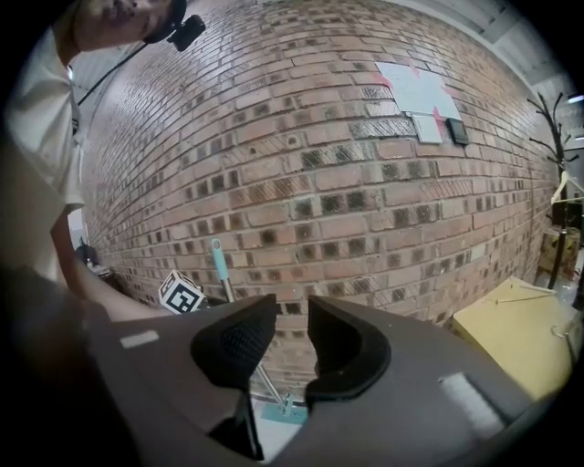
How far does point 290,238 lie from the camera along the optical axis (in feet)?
1.203

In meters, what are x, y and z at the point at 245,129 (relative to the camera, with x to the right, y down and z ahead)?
(-0.138, -0.289, 0.340)

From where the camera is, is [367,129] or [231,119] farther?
[231,119]

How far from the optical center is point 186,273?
18.23 inches

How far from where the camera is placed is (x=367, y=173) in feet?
1.011

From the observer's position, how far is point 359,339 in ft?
0.162

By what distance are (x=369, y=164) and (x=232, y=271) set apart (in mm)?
506

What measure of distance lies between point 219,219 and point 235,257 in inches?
5.09

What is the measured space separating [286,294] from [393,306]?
34.6cm

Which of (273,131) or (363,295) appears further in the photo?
(363,295)

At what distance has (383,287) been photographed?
0.344m

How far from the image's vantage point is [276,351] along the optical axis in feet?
1.488

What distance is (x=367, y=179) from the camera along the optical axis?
310mm

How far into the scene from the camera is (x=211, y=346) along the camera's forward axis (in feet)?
0.146

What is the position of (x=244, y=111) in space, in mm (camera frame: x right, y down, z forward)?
(-146, -356, 331)

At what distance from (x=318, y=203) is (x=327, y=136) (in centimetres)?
17.9

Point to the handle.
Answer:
(220,265)

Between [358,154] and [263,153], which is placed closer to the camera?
[358,154]
